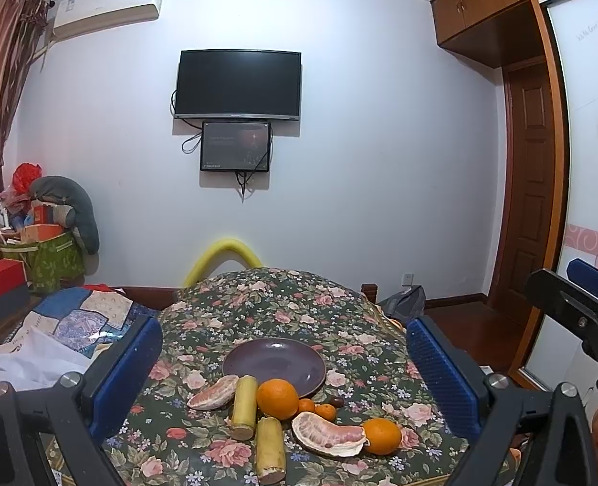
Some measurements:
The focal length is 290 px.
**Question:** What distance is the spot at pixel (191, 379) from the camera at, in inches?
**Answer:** 18.2in

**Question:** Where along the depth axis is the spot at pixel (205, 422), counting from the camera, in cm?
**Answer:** 36.5cm

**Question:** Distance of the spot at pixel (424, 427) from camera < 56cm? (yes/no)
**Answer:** yes

